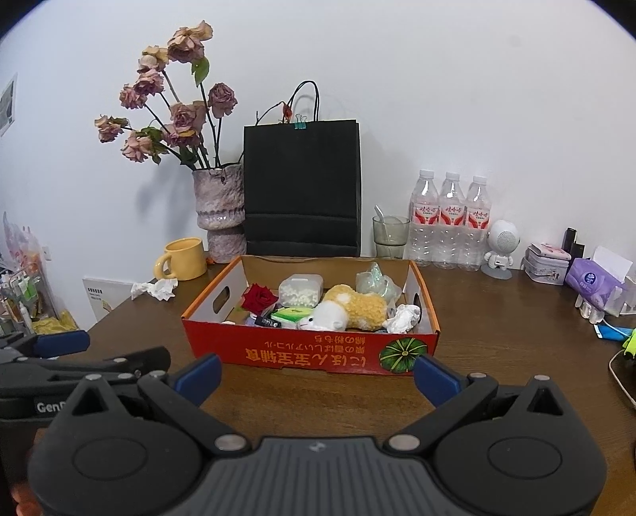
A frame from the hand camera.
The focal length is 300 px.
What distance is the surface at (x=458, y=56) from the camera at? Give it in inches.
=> 18.2 in from the camera.
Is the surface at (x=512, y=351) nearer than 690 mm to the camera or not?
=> yes
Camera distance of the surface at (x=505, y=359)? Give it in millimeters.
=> The surface at (x=505, y=359) sits about 366 mm away.
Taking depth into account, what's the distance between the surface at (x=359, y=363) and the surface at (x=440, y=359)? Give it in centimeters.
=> It's about 12.5 cm.
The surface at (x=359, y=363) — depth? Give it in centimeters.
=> It's 35.4 cm away.
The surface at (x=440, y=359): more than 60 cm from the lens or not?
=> no
